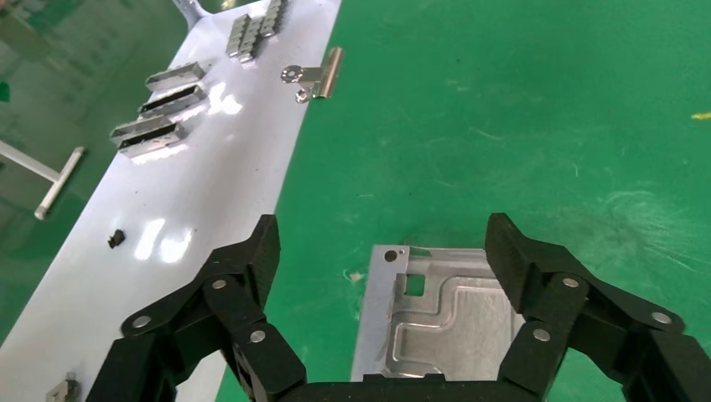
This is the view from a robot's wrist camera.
<question>Estimate, in the real 3D scene, the distance from the point at (282, 260) to the point at (448, 322). (Unit: cm) Format: JSON</question>
<answer>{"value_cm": 12.9}</answer>
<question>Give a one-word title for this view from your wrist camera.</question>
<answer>Workbench</answer>
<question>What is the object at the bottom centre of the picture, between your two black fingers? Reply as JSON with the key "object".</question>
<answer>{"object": "flat silver metal plate with a stamped recess"}</answer>
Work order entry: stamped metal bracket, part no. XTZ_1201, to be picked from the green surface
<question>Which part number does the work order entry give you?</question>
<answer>XTZ_1201</answer>
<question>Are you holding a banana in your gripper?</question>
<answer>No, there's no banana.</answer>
<question>Say the depth of the point at (448, 322). (Unit: cm) Format: JSON</question>
<answer>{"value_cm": 21.2}</answer>
